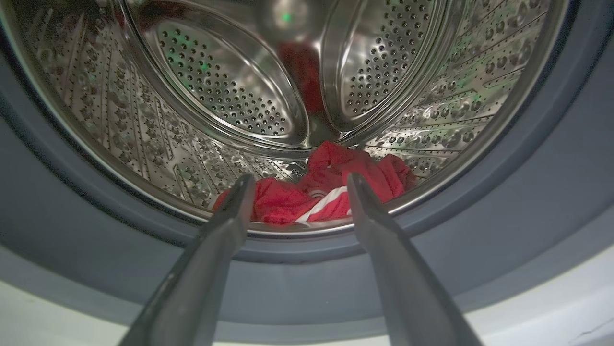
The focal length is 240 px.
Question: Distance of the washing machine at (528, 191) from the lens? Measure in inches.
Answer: 5.2 inches

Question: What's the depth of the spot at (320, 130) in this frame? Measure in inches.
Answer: 19.7 inches

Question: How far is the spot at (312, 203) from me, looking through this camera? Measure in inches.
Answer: 10.2 inches

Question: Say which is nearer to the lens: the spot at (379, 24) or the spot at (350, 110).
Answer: The spot at (379, 24)

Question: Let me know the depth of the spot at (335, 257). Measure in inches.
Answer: 7.6 inches

